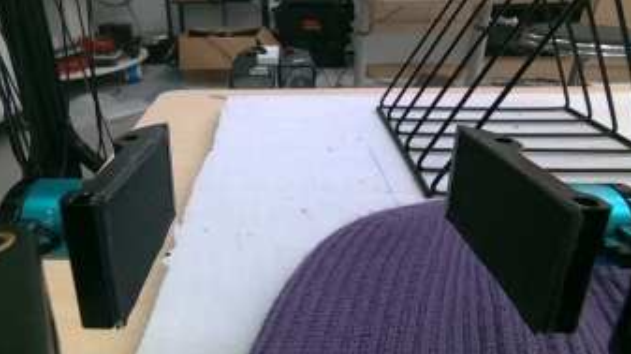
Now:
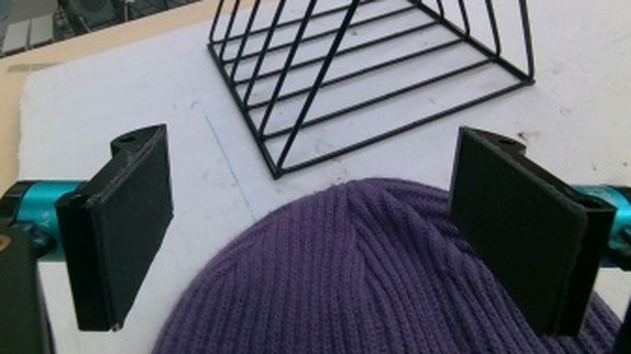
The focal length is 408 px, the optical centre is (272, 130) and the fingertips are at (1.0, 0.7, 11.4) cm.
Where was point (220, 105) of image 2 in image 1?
[382, 143]
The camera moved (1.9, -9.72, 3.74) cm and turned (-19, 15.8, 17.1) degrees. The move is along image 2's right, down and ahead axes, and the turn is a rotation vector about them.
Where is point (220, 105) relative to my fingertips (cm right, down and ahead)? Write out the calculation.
In image 1: (382, 143)
Lens distortion: small
Corrected for the turn = (382, 143) rotated by (19, -15.8, -17.1) degrees = (249, -10)
Shift in y = -10 - 105 = -115 px
Pixels from centre = -10 - 130 = -140 px
Depth = (focal length * move down - pixels from centre * move ahead) / shift = (408 * (-9.72) - (-140) * 3.74) / (-115) = (-3965.76 - (-523.6)) / (-115) = -3442.16 / (-115) = 29.9 cm
Right of the camera = (x - centre x) * depth / focal length = (220 - 272) * 29.9 / 408 = -3.8 cm
Down from the camera = (y - centre y) * depth / focal length = (105 - 130) * 29.9 / 408 = -1.8 cm
From the fingertips = (right, down, depth) - fingertips = (-3.8, -1.8, 29.9) - (1.0, 0.7, 11.4) = (-4.8, -2.5, 18.5) cm
If I closed now, would that point be between the fingertips? no
